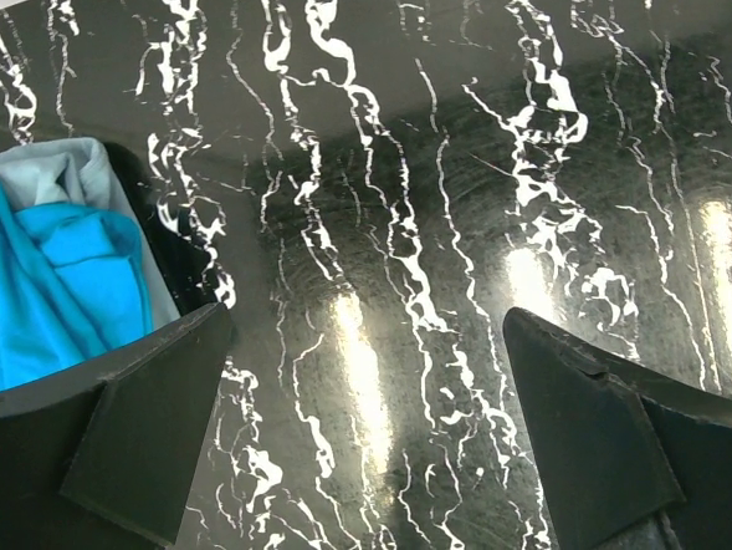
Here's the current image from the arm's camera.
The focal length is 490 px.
In the gripper's forward direction, the gap from the tips to the grey-blue cloth at <67, 171> measures 183 mm.
The side-to-side move that centers the gripper on the teal cloth at <60, 288> is 203 mm left.
To be in line with the grey-blue cloth at <67, 171>, the fingertips should slide 216 mm left.
The scene depth at the teal cloth at <60, 288> is 314 mm.
